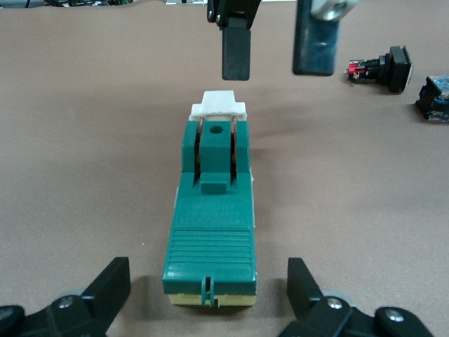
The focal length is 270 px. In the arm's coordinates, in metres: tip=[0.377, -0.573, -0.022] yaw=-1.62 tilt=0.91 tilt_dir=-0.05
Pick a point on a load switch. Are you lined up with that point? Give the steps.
Load switch: pixel (212, 232)
Where the gripper would land if lowered vertically: (209, 274)
Offset right in the image ≈ 0.004 m
Offset up in the image ≈ 0.003 m
Image right, in the arm's axes = (cos(yaw), sin(yaw)) = (cos(-1.62), sin(-1.62)) = (-0.049, -0.999)
Image up, in the arm's axes = (-sin(yaw), cos(yaw)) = (0.999, -0.049)
Move = offset right × image right + offset up × image up = 0.004 × (-0.049, -0.999) + 0.003 × (0.999, -0.049) = (0.003, -0.004) m
New position = tip + move = (0.377, -0.573) + (0.003, -0.004) = (0.380, -0.577) m
Distance to move = √(0.003² + (-0.004)²) = 0.005 m
Lined up (within 0.02 m)? 0.005 < 0.02, so yes
